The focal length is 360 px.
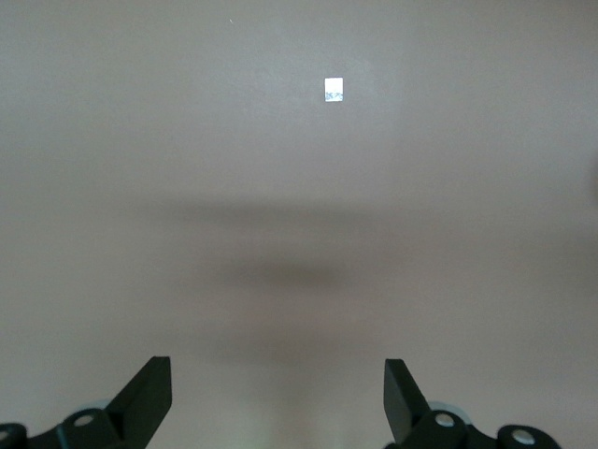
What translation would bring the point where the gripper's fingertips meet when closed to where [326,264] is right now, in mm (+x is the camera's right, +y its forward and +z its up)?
(48, 387, 8)

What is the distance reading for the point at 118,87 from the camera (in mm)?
485

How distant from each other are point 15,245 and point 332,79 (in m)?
0.53

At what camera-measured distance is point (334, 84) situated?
0.49 metres

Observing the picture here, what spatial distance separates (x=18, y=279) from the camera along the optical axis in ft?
1.81

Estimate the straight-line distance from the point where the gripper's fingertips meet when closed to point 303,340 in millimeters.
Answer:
433

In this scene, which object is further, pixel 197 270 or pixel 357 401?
pixel 357 401

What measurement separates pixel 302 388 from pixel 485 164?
453mm

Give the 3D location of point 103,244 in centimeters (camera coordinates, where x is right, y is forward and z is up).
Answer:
(-29.8, 54.0, -2.4)

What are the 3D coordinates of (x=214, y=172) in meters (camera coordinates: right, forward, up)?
(-0.125, 0.516, 0.080)

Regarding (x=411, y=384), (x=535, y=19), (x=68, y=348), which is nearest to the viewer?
(x=411, y=384)

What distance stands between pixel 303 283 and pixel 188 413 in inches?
12.17

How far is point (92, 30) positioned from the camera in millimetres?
466

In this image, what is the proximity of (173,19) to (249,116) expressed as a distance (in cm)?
15.3

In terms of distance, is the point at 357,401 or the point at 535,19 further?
the point at 357,401

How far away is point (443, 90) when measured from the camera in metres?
0.49

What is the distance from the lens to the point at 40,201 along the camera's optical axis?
52.3 centimetres

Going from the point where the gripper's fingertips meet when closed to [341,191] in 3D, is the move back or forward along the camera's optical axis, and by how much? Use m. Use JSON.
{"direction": "forward", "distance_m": 0.360}

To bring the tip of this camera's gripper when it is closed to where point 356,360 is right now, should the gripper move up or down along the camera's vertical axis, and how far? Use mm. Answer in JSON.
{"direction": "down", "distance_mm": 153}

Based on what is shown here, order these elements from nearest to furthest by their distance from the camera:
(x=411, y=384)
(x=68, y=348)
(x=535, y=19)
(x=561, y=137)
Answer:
(x=411, y=384)
(x=535, y=19)
(x=561, y=137)
(x=68, y=348)

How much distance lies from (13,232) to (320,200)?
0.46 metres

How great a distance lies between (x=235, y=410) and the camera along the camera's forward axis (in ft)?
2.01

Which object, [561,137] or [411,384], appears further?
[561,137]

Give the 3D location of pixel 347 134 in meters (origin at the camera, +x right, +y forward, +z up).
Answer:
(0.063, 0.504, 0.131)

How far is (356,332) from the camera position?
578 mm

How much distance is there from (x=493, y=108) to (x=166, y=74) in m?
0.45

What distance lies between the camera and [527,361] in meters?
0.59
